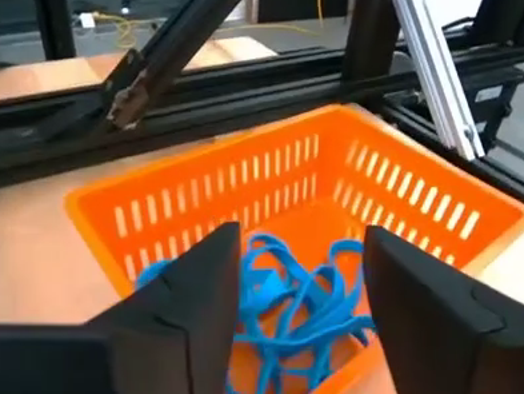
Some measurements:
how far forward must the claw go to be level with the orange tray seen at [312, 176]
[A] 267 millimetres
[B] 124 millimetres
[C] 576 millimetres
[B] 124 millimetres
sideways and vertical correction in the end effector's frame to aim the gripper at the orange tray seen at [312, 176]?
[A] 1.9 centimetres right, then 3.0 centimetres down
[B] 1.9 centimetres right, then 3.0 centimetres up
[A] 1.9 centimetres right, then 3.0 centimetres down
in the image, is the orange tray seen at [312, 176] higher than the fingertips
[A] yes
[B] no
[A] yes
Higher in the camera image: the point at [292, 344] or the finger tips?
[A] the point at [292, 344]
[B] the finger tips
[B] the finger tips
